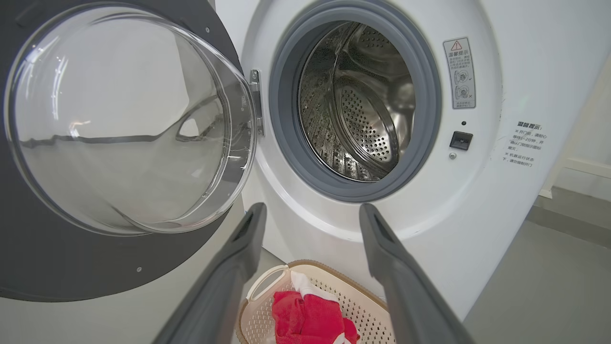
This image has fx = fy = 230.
Depth reading at the machine at pixel 393,105? Roughly 0.659 metres
Whats the length of the printed notice at pixel 457,48 Roughly 0.082 metres
The printed notice at pixel 457,48 or the basket, which one's closer? The printed notice
